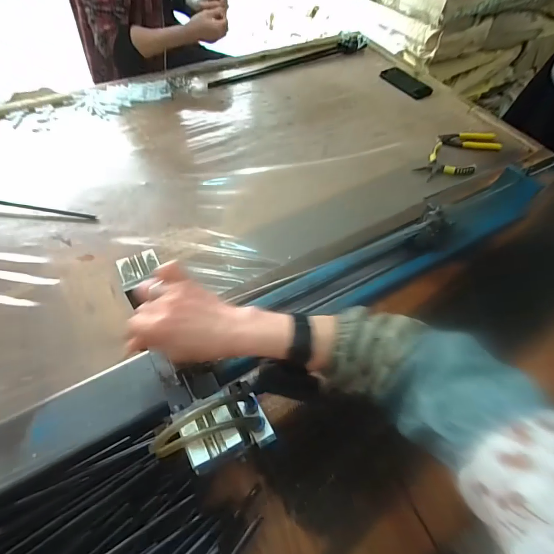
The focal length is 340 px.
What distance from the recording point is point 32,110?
86.3 cm

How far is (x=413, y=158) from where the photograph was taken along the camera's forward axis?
862 millimetres

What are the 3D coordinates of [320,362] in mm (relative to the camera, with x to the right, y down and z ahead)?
(44, 88, 352)

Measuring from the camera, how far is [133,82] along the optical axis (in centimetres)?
94.9

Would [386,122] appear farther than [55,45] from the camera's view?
No

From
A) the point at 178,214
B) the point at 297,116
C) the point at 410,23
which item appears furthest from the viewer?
the point at 410,23

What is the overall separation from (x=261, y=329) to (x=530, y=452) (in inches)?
8.99

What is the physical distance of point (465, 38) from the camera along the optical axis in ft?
5.426

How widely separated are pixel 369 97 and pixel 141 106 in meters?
0.655

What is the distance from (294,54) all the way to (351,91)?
261 mm

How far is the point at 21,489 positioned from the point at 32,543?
0.179 ft

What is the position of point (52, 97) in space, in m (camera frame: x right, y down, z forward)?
(-0.590, -0.472, 0.902)

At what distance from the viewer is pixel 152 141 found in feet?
2.745

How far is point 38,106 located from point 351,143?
2.658 feet

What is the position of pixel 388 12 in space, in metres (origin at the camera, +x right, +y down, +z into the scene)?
(0.543, -1.293, 1.674)

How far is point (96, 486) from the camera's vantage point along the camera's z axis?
0.400m

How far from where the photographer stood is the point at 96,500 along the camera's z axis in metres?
0.396

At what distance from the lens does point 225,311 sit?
359mm

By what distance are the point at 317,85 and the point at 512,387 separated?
3.394ft

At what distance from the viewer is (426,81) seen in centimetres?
106.3

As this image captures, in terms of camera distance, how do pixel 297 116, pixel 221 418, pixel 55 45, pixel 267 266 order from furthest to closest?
pixel 55 45 > pixel 297 116 > pixel 267 266 > pixel 221 418

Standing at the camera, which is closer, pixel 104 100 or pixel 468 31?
pixel 104 100

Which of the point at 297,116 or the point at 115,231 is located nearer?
the point at 115,231
